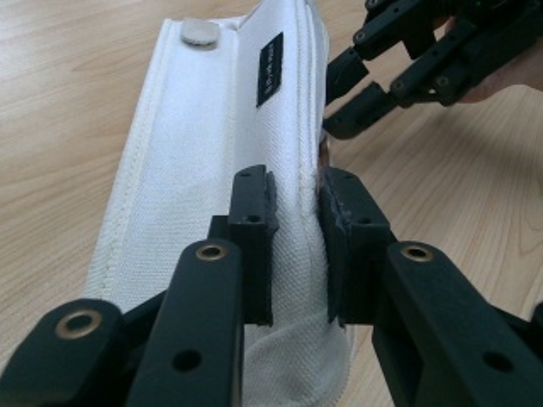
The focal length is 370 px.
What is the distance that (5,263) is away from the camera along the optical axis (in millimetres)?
159

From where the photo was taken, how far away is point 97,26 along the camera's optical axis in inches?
10.37

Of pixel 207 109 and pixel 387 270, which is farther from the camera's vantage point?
pixel 207 109

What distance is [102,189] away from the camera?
19.1 cm

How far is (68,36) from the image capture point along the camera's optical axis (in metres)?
0.250

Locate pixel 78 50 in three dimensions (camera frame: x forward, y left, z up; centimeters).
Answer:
(24.5, 12.9, 10.3)

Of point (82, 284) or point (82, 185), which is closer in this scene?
point (82, 284)

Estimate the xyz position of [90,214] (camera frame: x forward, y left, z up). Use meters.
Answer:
(0.181, 0.089, -0.005)

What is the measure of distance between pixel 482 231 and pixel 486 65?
0.110 metres

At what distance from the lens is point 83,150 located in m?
0.201

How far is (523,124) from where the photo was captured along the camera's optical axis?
1.075ft

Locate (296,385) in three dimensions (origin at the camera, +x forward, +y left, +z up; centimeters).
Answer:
(9.9, -0.7, -4.9)

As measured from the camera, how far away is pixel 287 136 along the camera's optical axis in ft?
0.449

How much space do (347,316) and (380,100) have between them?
5.92 inches

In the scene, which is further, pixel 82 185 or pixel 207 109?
pixel 207 109

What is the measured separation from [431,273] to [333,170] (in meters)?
0.053

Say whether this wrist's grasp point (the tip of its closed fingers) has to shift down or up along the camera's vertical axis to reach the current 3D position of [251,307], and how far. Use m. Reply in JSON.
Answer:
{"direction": "down", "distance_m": 0.023}

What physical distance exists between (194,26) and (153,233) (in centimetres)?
15.5

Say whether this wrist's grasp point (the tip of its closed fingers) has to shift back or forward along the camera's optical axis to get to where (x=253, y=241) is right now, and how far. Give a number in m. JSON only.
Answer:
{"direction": "back", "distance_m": 0.028}

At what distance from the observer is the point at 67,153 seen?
19.8cm

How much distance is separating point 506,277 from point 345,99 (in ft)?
0.538

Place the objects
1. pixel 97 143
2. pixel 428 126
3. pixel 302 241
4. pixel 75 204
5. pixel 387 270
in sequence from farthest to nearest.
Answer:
pixel 428 126 > pixel 97 143 > pixel 75 204 > pixel 302 241 > pixel 387 270

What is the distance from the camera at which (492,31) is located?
0.573 feet

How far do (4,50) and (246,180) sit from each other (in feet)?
0.728

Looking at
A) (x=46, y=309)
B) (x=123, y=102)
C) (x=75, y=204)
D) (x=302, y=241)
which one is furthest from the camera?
(x=123, y=102)

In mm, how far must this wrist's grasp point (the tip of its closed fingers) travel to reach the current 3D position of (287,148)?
30

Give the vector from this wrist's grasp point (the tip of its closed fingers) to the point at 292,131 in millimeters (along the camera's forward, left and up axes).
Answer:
(26, 1, 29)
